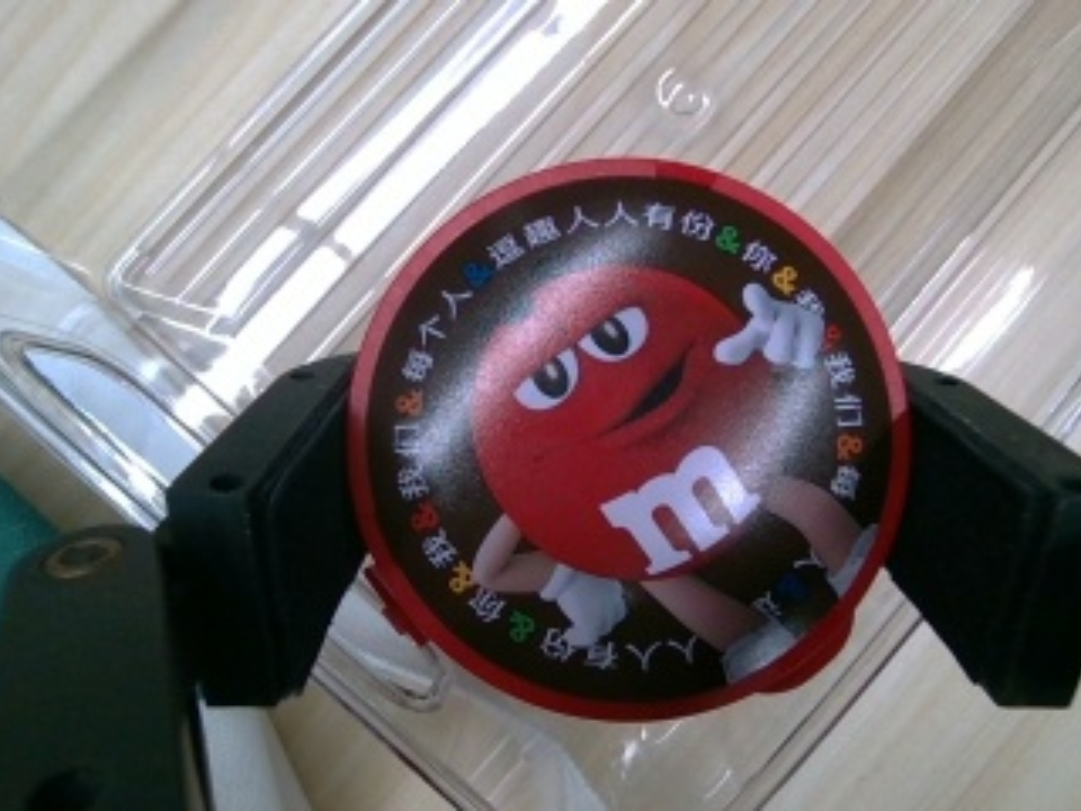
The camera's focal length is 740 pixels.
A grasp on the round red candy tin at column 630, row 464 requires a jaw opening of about 0.058 metres.
